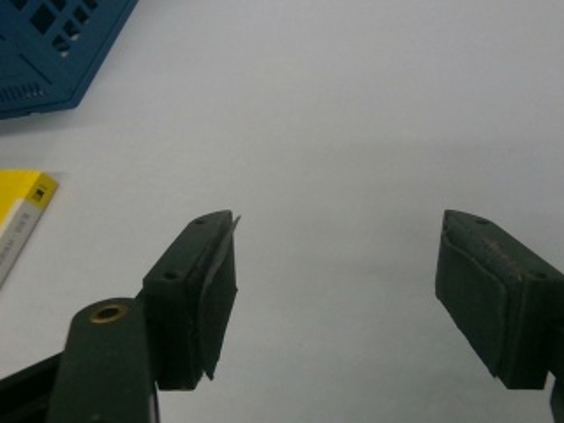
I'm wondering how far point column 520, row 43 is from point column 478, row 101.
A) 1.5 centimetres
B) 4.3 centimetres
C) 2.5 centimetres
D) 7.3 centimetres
B
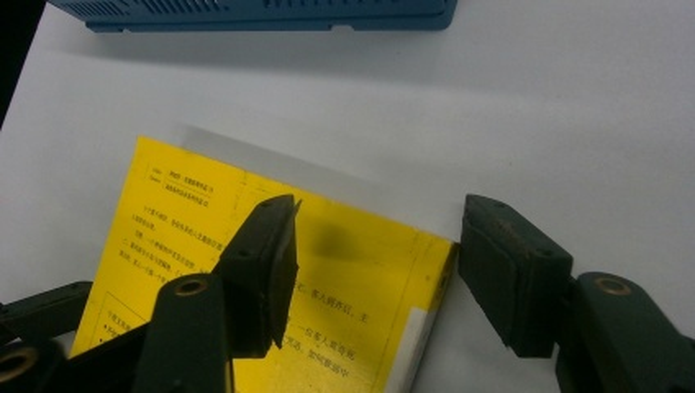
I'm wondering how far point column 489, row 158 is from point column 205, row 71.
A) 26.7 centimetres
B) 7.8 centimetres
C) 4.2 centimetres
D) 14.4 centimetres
D
